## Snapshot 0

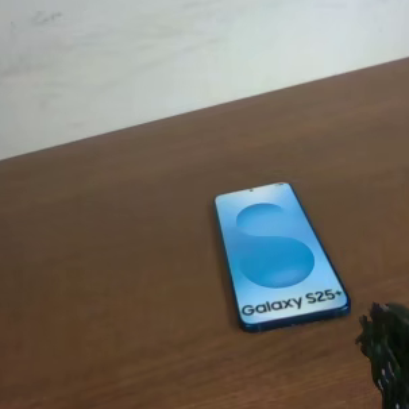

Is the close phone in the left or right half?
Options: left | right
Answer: right
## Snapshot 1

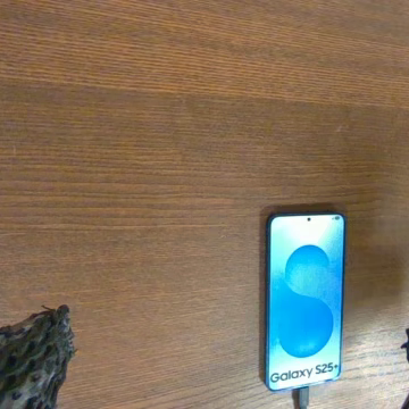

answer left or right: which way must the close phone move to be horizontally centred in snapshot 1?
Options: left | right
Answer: left
